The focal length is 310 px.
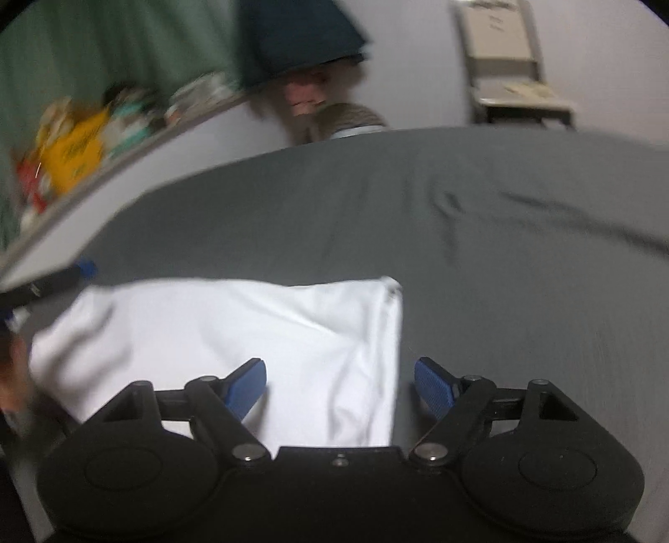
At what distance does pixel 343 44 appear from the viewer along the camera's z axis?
3.508 feet

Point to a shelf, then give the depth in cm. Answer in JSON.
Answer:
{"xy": [148, 150], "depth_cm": 81.6}

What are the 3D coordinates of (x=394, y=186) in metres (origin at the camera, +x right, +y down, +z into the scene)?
(0.061, -0.118, 0.326)

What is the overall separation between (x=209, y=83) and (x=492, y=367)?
1.494 metres

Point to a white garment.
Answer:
(234, 334)

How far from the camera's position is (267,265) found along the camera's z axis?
0.939 feet

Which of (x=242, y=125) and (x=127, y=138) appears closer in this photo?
(x=127, y=138)

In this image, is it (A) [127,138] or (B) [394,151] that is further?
(A) [127,138]

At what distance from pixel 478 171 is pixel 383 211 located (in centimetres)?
12.3

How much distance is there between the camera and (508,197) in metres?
0.253

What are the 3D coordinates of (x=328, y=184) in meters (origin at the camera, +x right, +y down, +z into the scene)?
(-0.013, -0.137, 0.374)

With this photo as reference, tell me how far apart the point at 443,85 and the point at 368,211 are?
158.9 cm

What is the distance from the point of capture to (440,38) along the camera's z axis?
1168 millimetres

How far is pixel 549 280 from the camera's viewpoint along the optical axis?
175mm

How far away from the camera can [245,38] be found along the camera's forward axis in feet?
3.192

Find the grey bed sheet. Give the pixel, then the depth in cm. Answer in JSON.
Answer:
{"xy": [480, 233], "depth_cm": 23.2}

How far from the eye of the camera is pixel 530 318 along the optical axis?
6.41 inches

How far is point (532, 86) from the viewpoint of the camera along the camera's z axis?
3.304 feet

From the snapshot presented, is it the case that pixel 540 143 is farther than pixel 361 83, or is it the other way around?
pixel 361 83

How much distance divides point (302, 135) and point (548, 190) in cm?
165.8
